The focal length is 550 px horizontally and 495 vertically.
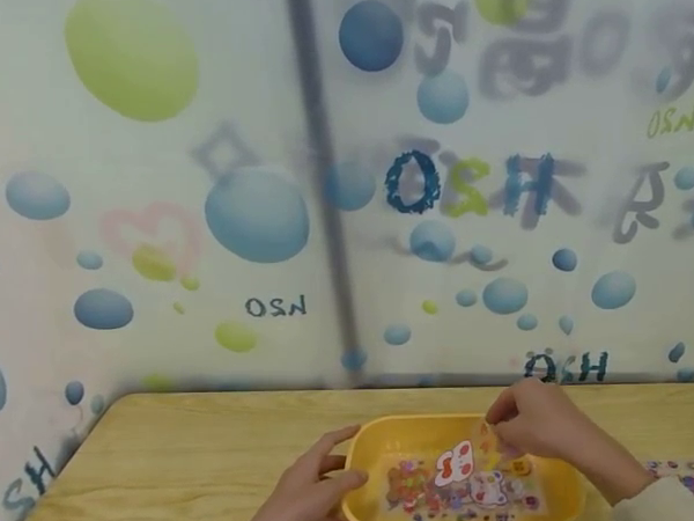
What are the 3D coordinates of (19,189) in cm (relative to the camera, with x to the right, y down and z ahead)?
(-34.2, -8.2, 64.5)

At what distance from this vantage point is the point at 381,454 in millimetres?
628

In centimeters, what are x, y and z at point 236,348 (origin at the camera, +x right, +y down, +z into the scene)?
(-14.6, 13.1, 76.2)

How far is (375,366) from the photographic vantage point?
770 millimetres

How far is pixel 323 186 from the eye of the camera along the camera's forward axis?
641 millimetres

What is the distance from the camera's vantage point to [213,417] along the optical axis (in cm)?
76.2

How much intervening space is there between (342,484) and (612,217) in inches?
17.83

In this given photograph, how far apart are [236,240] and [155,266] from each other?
11.6 centimetres

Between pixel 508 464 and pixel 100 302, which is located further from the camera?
pixel 100 302

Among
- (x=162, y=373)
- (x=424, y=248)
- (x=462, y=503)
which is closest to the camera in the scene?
(x=462, y=503)

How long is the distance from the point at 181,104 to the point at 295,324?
318 mm

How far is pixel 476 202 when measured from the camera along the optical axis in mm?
642

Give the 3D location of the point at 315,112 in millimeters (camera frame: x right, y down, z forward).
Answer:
(-31, -171, 592)

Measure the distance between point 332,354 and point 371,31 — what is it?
0.447 meters

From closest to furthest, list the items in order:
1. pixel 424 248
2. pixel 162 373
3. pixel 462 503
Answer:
pixel 462 503, pixel 424 248, pixel 162 373

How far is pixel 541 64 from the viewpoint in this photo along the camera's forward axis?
22.16 inches

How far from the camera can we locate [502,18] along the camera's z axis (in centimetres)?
54.6

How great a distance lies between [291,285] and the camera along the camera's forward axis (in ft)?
2.341

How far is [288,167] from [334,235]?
0.351 feet

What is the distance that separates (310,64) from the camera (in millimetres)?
567

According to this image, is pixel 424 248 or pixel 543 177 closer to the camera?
pixel 543 177

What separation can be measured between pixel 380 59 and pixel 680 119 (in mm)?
338

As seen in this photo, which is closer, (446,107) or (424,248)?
(446,107)
